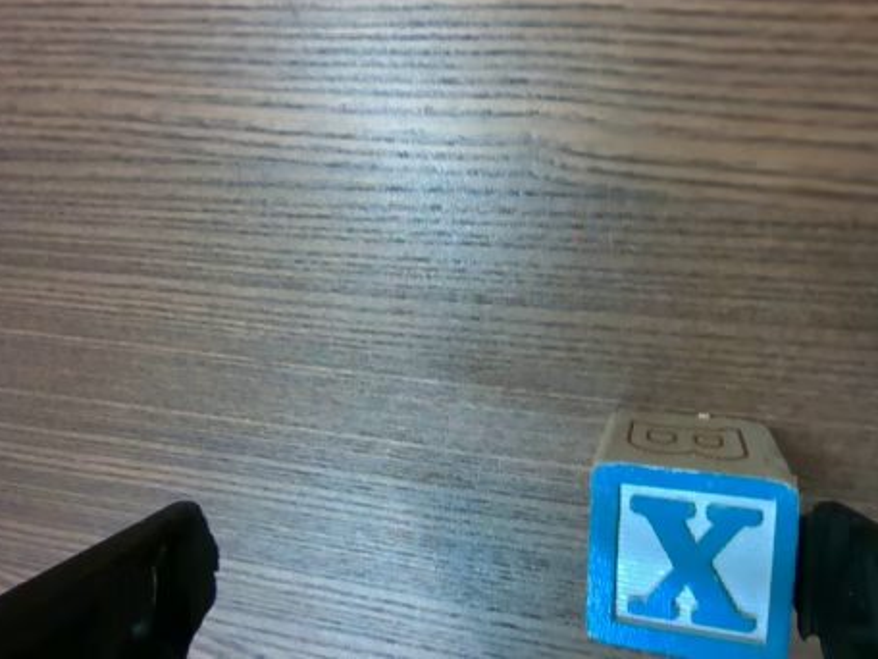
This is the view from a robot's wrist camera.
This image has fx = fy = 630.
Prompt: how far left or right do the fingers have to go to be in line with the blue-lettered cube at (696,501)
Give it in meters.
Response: Right: 0.028m

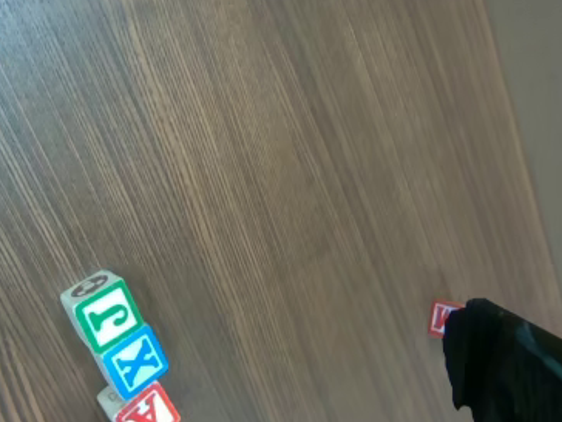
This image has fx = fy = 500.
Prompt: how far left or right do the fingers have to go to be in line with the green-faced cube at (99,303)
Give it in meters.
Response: Left: 0.061m

